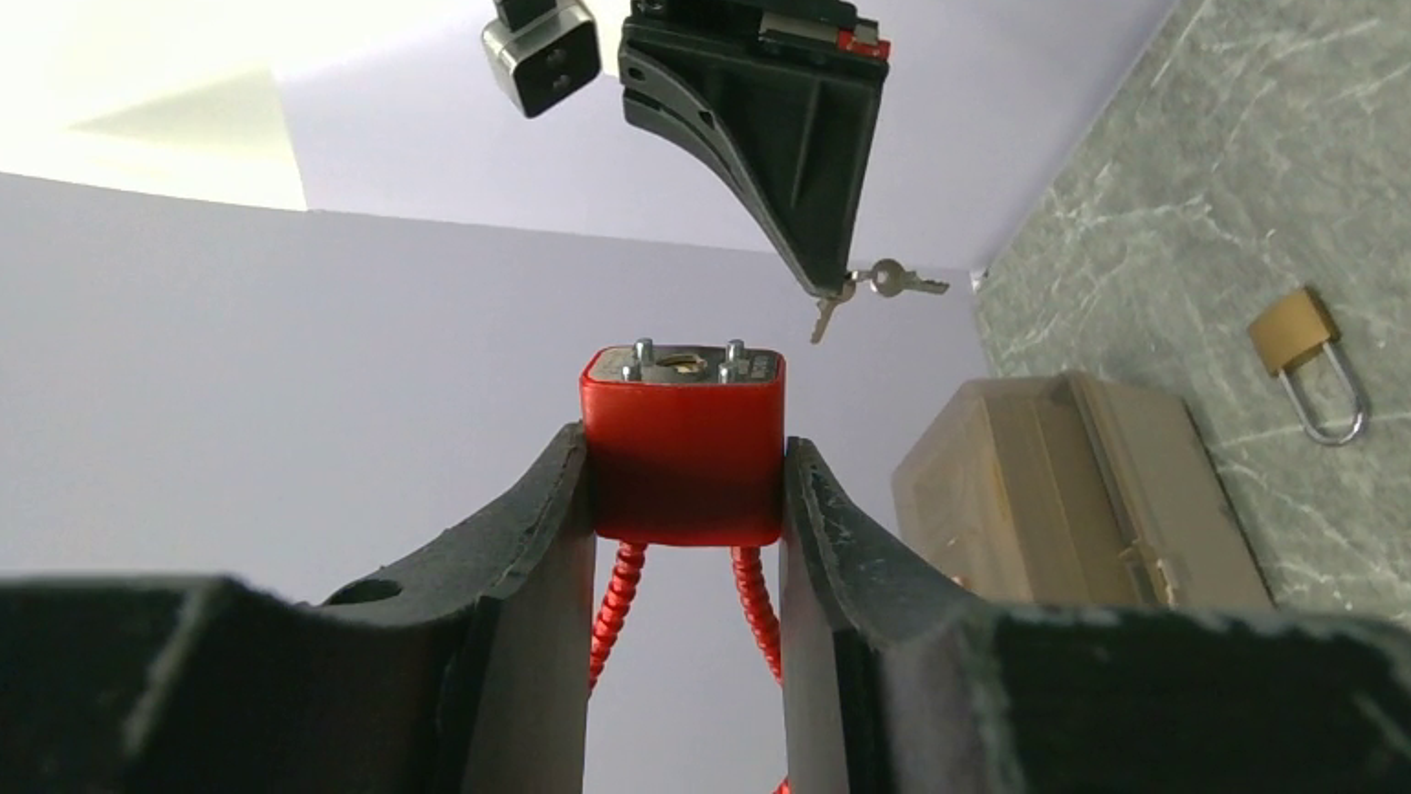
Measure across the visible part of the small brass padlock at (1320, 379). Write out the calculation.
True span ≈ 11.1 cm
Edge pixels: (1274, 303), (1356, 437)
Span in pixels = √((1356 - 1274)² + (437 - 303)²) = 157 px
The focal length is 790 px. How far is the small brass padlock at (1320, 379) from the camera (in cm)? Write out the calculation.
Distance = focal length × true span / span in pixels = 790 × 11.1 / 157 = 55.9 cm
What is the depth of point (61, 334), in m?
0.840
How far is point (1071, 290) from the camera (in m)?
0.879
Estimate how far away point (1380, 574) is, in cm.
51.6
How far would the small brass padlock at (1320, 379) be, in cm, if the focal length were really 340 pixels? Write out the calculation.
Distance = focal length × true span / span in pixels = 340 × 11.1 / 157 = 24.0 cm
